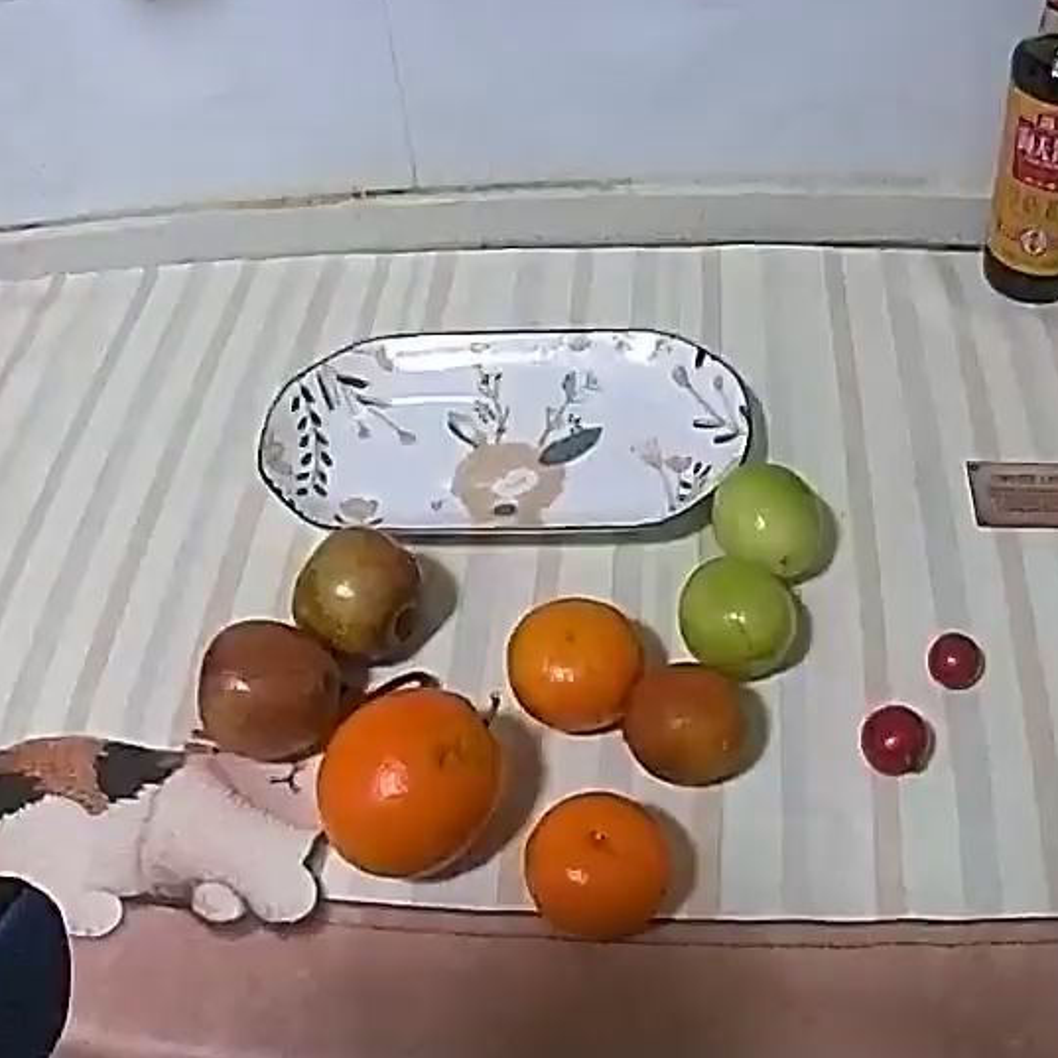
Determine whether the large orange seen at (x=410, y=779) is narrower than 40 mm. Answer yes or no. No.
Say which is more distant from the camera: the patterned oval plate or the small red fruit seen at (x=893, y=743). patterned oval plate
How much does the patterned oval plate measure along its longest side in mm? 281
Which is closer: the small brown card, the large orange seen at (x=410, y=779)? large orange
